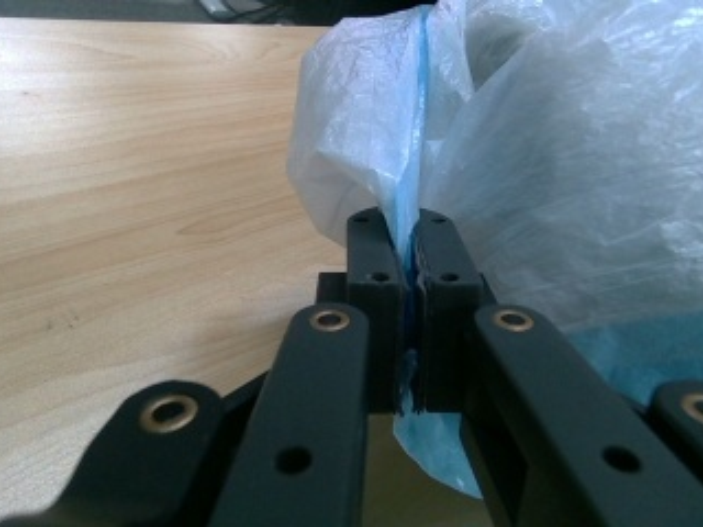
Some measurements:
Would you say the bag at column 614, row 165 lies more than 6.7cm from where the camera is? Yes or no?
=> yes
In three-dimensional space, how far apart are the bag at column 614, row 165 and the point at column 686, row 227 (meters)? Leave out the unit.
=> 0.020
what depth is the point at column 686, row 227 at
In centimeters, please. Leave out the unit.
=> 9.8
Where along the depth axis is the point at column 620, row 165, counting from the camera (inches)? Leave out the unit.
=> 4.2
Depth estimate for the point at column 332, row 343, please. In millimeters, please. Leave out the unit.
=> 69
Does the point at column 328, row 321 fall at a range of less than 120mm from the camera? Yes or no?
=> yes
